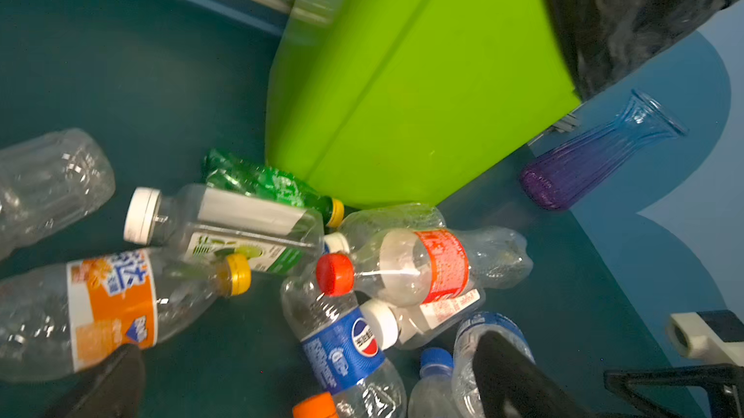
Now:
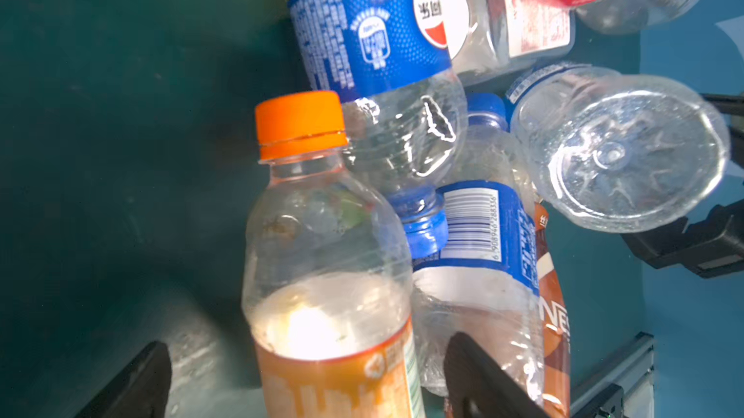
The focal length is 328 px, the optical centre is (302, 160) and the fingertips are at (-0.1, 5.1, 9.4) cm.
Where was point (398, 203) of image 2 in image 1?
out of view
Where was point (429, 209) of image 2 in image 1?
out of view
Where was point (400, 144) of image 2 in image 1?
[366, 412]
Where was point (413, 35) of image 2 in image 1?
[357, 355]
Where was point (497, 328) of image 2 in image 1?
out of view
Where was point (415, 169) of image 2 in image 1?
out of view
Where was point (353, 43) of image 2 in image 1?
[331, 364]
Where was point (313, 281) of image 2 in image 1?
out of view
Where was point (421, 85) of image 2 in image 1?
[367, 379]
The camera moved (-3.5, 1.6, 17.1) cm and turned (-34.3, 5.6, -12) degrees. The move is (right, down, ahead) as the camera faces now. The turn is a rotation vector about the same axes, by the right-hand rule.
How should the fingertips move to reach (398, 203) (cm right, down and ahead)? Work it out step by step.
Match in image 1: out of view, so can't triangulate
Depth by eye: about 12.9 cm
Right of the camera = (x - centre x) * depth / focal length = (398 - 302) * 12.9 / 328 = 3.8 cm
Down from the camera = (y - centre y) * depth / focal length = (203 - 160) * 12.9 / 328 = 1.7 cm
From the fingertips = (right, down, depth) - fingertips = (3.8, 1.7, 12.9) - (-0.1, 5.1, 9.4) = (3.9, -3.4, 3.5) cm
Would closing now pinch that exact spot? no
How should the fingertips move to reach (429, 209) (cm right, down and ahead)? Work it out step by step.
Match in image 1: out of view, so can't triangulate
Depth by eye: about 13.1 cm
Right of the camera: about 5.1 cm
Down from the camera: about 1.8 cm
From the fingertips = (right, down, depth) - fingertips = (5.1, 1.8, 13.1) - (-0.1, 5.1, 9.4) = (5.2, -3.3, 3.7) cm
Would closing now pinch that exact spot? no
